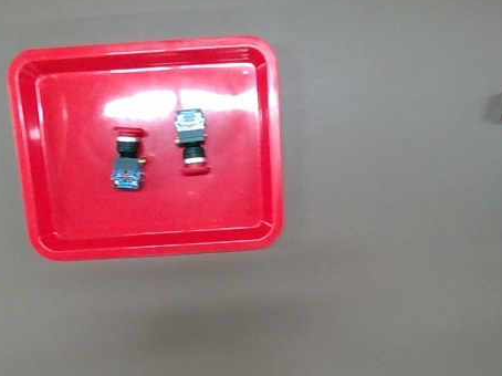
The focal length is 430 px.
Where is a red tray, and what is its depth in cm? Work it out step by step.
Location: (73, 94)
Edges: (18, 156), (279, 140)
Size in the image = sqrt((279 - 18)^2 + (156 - 140)^2) = 261 px
Actual size ≈ 32.9 cm
Distance = focal length * actual size / size in the image = 430 * 32.9 / 261 = 54.2 cm
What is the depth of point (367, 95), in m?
0.556
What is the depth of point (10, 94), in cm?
52.1
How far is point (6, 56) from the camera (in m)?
0.543
